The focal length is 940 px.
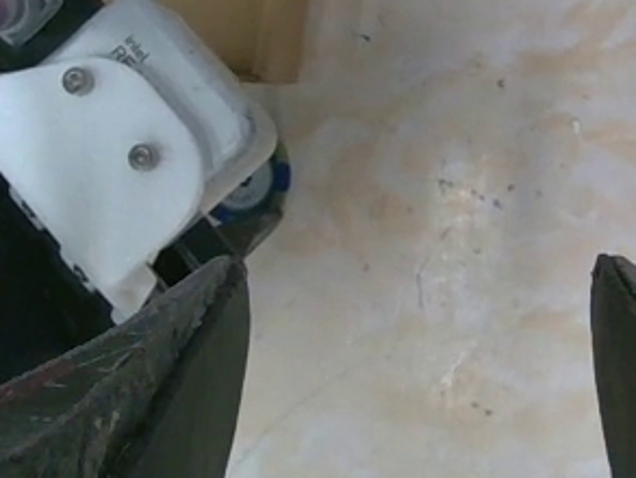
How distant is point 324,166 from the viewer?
353mm

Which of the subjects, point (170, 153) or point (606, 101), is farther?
point (606, 101)

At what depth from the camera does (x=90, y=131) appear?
7.32 inches

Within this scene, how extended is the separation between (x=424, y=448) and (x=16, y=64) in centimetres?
22.1

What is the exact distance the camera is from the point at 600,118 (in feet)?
1.04

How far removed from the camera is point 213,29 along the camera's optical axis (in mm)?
359

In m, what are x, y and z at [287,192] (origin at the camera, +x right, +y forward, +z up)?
(-0.010, 0.356, 0.018)

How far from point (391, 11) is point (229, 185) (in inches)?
6.50

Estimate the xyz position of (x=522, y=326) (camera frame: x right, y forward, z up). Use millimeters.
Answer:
(74, 336, -31)

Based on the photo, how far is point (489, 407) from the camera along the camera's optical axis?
344 mm

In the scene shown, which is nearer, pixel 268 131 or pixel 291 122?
pixel 268 131

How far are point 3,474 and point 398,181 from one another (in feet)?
0.92

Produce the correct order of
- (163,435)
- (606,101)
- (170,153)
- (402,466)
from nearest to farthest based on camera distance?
(163,435)
(170,153)
(606,101)
(402,466)

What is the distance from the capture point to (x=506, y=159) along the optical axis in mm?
330

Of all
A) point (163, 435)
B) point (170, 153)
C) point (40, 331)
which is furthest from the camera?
point (40, 331)

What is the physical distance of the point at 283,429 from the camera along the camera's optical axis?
0.37 m

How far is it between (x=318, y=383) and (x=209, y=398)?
0.793ft

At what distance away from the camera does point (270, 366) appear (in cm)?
37.1

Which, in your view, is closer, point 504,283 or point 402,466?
point 504,283

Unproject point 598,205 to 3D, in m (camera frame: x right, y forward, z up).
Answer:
(0.099, 0.321, 0.012)

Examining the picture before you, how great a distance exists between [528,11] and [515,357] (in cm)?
12.4

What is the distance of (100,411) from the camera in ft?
0.30

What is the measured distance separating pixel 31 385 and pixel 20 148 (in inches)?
3.88
